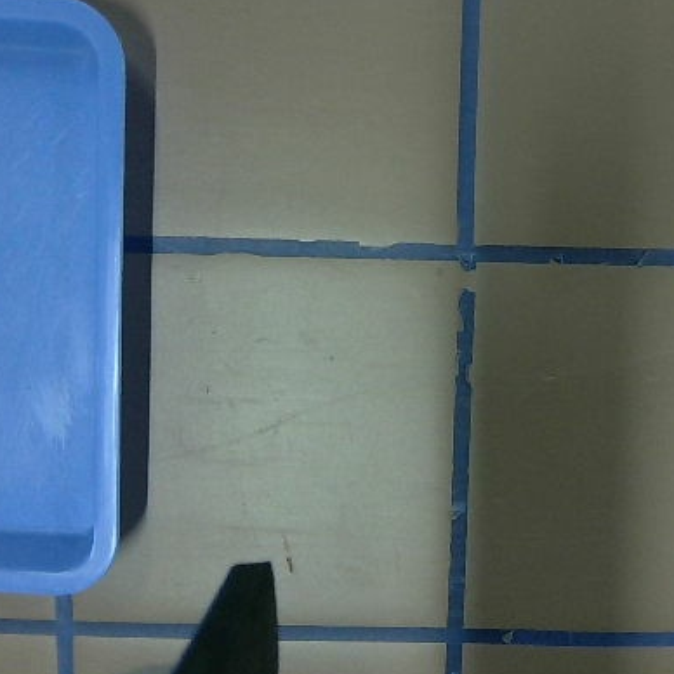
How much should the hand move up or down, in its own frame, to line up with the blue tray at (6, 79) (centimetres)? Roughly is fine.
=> up: 14
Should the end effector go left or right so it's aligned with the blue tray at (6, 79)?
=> left
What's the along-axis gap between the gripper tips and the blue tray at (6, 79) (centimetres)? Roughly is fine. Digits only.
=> 30
